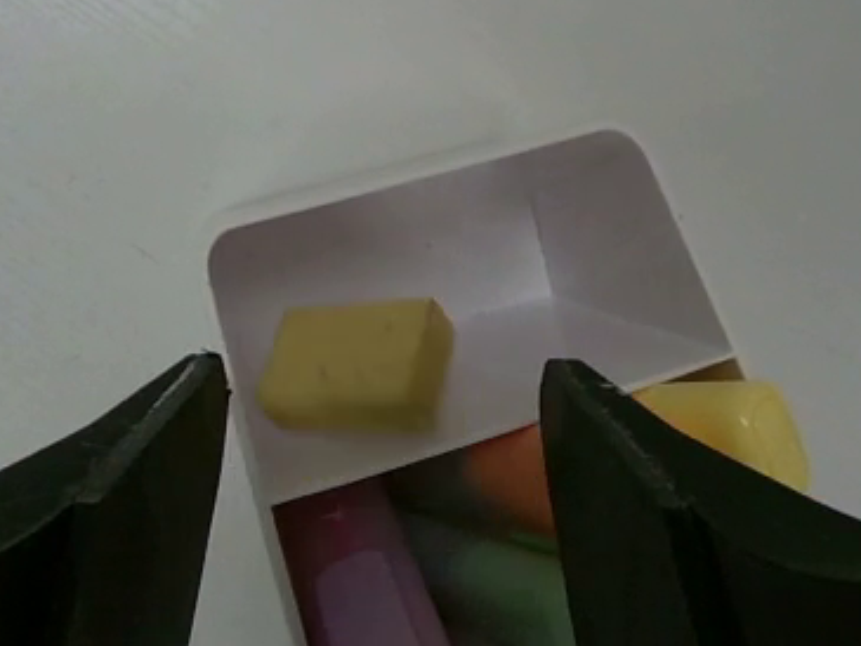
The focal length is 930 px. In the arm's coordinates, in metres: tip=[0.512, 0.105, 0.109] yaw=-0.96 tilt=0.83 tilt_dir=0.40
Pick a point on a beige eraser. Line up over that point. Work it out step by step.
Beige eraser: at (352, 366)
Going straight down, the gripper lands at: (353, 353)
Gap right in the image ≈ 0.000 m
Gap up in the image ≈ -0.002 m
Image right, in the arm's axes = (cos(yaw), sin(yaw)) = (cos(-0.96), sin(-0.96)) = (0.574, -0.819)
Image up, in the arm's axes = (-sin(yaw), cos(yaw)) = (0.819, 0.574)
Move = gap right × image right + gap up × image up = 0.000 × (0.574, -0.819) + (-0.002) × (0.819, 0.574) = (-0.002, -0.001) m
Target = tip + move = (0.512, 0.105) + (-0.002, -0.001) = (0.510, 0.104) m
Length of the move = √((-0.002)² + (-0.001)²) = 0.002 m
Already lined up (within 0.02 m)? 0.002 < 0.02, so yes
